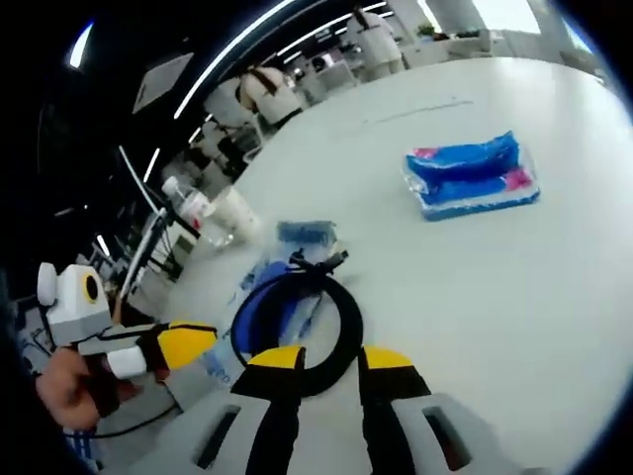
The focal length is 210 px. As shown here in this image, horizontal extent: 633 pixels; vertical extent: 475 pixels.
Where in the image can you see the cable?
(297, 332)

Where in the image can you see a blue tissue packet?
(473, 176)

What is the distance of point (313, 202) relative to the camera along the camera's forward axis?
29.4 centimetres

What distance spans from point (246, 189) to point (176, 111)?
4.689m

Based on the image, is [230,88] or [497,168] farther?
[230,88]

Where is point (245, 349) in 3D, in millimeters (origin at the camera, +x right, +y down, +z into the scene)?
(-75, 98, 172)

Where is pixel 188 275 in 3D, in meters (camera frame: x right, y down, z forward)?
(-0.336, 0.072, 0.433)

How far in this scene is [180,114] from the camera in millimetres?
3099

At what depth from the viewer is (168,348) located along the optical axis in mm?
108

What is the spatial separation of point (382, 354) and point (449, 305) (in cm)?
6.8

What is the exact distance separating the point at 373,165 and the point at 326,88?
7.881ft

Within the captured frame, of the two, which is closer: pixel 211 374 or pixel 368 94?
pixel 211 374

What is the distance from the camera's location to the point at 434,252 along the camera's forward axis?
0.499 feet

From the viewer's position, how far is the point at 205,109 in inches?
130.68

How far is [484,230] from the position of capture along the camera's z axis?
0.135m

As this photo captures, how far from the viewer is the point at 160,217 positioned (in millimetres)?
413

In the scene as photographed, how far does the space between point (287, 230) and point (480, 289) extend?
206 mm

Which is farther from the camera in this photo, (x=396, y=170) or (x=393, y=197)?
(x=396, y=170)

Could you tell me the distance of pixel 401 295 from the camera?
0.149m
